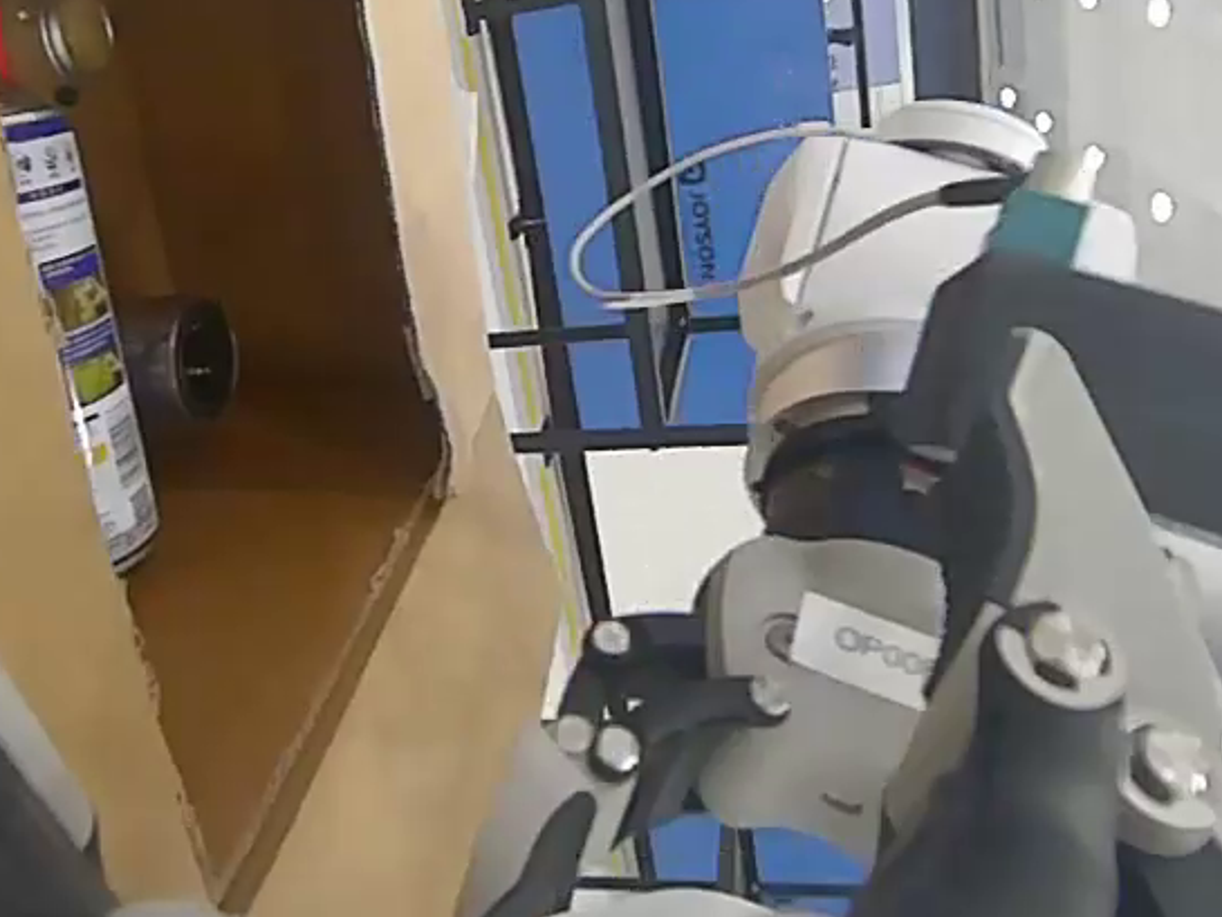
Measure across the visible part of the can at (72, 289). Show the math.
Physical size ~ 15.4 cm
Endpoints: (32, 107), (133, 563)
Size in pixels = sqrt((133 - 32)**2 + (563 - 107)**2) = 467 px
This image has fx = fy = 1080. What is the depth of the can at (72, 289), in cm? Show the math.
Distance from the camera = focal length * physical size / size in pixels = 1080 * 15.4 / 467 = 35.6 cm
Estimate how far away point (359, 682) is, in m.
0.311
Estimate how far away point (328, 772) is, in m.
0.283
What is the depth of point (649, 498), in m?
3.539
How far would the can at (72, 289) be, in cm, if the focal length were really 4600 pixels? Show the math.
Distance from the camera = focal length * physical size / size in pixels = 4600 * 15.4 / 467 = 151.7 cm
